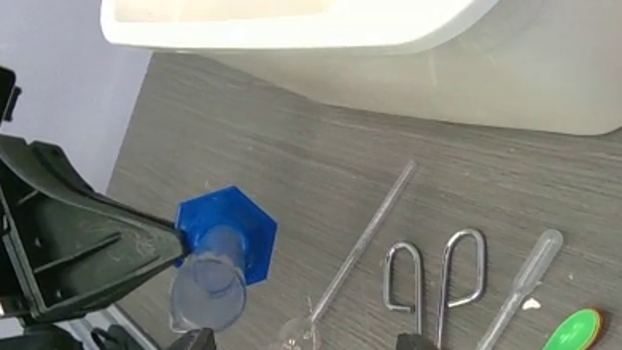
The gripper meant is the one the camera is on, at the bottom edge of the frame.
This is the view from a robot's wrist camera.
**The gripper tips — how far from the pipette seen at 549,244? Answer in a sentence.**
Distance from the claw tips to the pipette seen at 549,244 is estimated at 24.1 cm.

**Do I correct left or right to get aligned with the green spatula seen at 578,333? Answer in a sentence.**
With respect to the fingers, the green spatula seen at 578,333 is located on the right.

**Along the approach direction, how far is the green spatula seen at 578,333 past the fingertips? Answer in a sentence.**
Depth-wise, along the approach, the green spatula seen at 578,333 lies in front of the fingers by 9.9 cm.

